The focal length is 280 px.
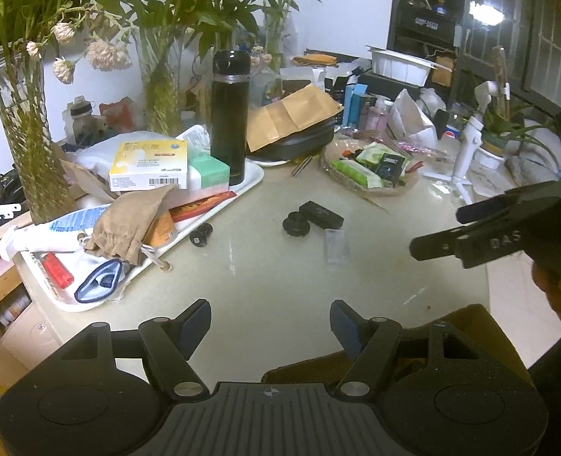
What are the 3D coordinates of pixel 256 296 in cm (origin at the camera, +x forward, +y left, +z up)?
(32.5, 2.8, -8.0)

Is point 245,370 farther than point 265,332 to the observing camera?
No

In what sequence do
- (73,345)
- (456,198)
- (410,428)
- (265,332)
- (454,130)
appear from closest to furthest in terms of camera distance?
1. (410,428)
2. (73,345)
3. (265,332)
4. (456,198)
5. (454,130)

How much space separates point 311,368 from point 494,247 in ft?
0.501

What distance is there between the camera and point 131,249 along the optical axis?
0.920ft

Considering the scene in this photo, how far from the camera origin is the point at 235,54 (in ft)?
1.246

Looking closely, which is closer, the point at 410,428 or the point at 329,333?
the point at 410,428

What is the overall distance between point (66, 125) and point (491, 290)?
43.73 inches

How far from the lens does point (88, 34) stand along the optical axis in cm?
15.6

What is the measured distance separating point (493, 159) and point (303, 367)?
1.795 meters

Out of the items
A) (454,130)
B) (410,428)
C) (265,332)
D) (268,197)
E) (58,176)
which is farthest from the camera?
(454,130)

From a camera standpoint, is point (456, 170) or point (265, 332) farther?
point (456, 170)

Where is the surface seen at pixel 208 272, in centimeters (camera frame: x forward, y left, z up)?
(34.7, 9.1, -5.6)

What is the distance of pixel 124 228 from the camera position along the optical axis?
291 mm

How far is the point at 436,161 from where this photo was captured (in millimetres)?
704

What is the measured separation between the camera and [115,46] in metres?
0.155

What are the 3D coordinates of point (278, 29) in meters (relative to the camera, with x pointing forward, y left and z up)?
(0.708, -0.001, 0.610)

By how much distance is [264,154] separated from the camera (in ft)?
1.906

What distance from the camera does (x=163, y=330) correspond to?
8.8cm

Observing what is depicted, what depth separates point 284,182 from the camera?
542 millimetres

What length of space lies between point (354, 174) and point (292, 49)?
48.19 inches

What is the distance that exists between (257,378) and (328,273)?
0.557 ft

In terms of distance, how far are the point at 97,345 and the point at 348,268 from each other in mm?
338
